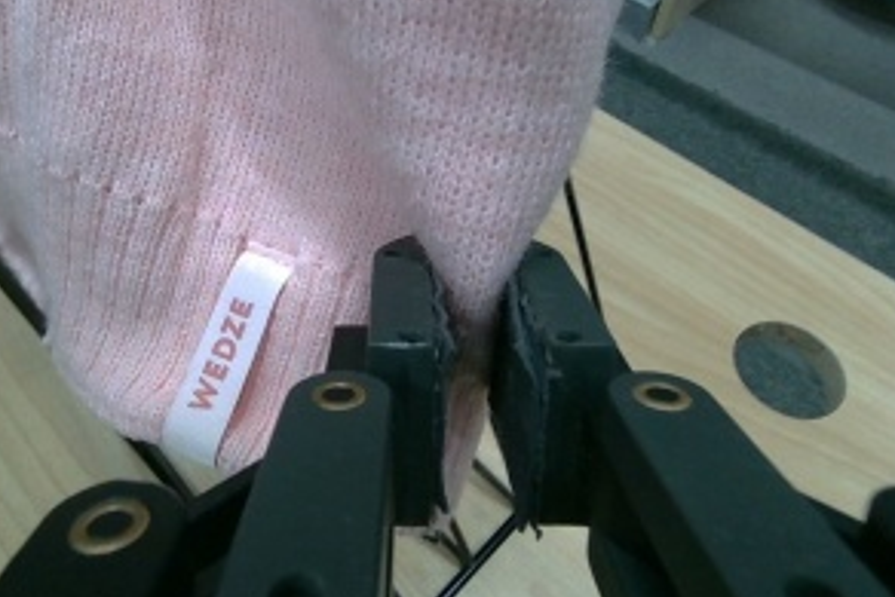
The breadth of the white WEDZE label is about 1.1 centimeters.
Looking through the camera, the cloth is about 11.8 centimeters away.
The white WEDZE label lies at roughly 13.9 centimeters from the camera.
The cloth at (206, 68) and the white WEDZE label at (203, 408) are 6.9 centimeters apart.
